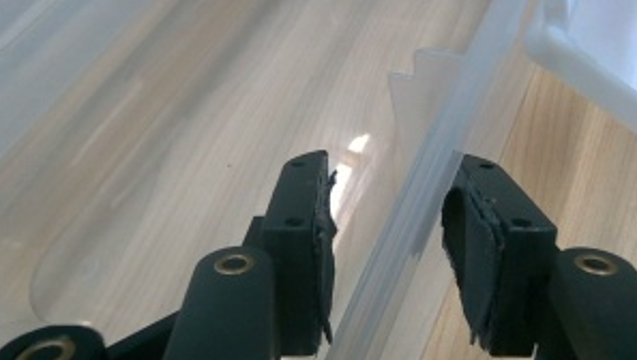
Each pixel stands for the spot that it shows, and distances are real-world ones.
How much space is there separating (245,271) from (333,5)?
0.760 ft

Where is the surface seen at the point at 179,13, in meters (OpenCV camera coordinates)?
(-0.087, -0.104, 0.304)

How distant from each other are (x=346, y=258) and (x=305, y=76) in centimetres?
10.7

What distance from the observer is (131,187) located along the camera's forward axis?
232 mm

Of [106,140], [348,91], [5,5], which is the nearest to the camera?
[348,91]

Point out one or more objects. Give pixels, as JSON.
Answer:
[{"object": "box", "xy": [438, 189]}]

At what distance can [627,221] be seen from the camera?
0.164 m

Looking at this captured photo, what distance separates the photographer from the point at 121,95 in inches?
10.70

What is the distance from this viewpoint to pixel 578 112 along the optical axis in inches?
7.68

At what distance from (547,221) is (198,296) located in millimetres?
58

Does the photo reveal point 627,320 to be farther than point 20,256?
No

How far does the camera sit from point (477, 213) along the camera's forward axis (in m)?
0.085

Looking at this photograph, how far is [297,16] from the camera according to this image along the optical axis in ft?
0.906

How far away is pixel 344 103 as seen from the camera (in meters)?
0.229

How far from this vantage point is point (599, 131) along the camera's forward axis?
187 mm

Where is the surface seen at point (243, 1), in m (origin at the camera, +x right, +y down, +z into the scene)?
(-0.046, -0.111, 0.297)

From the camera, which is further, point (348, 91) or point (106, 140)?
point (106, 140)

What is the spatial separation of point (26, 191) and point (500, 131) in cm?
23.3
